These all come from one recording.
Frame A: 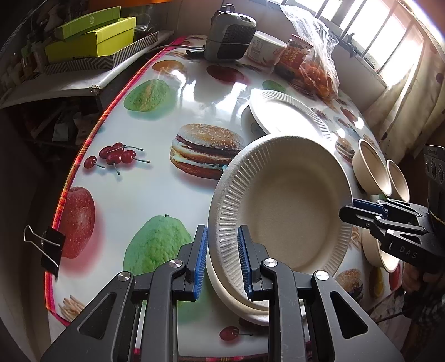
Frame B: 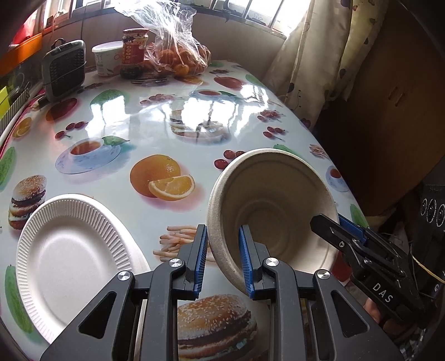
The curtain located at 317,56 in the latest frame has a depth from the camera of 39.1 cm.
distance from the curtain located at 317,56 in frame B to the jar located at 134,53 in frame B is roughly 56.7 cm
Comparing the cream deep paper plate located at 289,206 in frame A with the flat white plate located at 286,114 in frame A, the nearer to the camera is the cream deep paper plate.
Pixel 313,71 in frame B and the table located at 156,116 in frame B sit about 55.1 cm from each other.
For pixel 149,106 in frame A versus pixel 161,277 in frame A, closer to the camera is pixel 161,277 in frame A.
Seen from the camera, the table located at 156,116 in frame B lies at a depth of 25.9 cm.
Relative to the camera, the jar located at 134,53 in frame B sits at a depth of 26.8 cm.
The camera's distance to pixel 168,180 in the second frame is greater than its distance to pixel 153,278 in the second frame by 13.5 cm.
